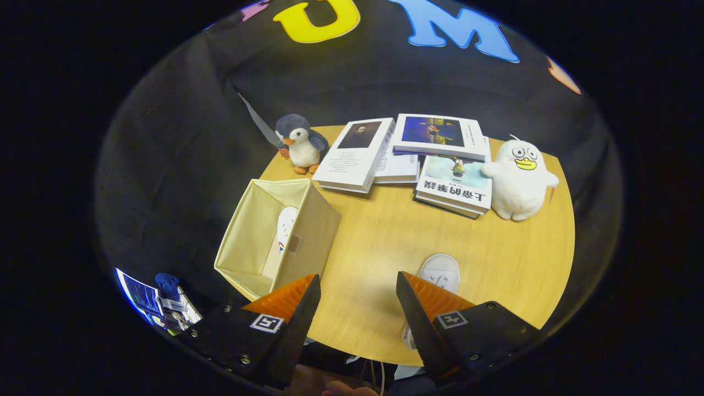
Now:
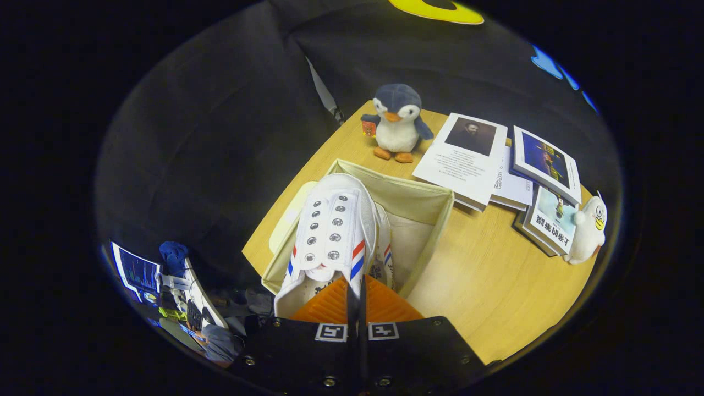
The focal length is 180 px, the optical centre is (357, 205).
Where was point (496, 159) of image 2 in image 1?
[375, 147]
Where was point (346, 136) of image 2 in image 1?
[277, 163]
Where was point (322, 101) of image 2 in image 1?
[265, 136]
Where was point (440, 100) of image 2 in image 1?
[348, 114]
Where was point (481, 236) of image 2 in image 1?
[382, 215]
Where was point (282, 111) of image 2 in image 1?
[232, 150]
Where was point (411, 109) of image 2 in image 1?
[298, 131]
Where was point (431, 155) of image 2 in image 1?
[326, 161]
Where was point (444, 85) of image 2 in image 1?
[346, 100]
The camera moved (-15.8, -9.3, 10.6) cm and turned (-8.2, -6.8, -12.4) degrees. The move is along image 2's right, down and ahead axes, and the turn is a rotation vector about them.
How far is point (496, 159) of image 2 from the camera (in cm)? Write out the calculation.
In image 1: (375, 147)
Lens distortion: too large to triangulate
Depth ≈ 28.9 cm
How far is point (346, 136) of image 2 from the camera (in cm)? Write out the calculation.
In image 1: (277, 163)
Lens distortion: too large to triangulate
Depth ≈ 59.7 cm
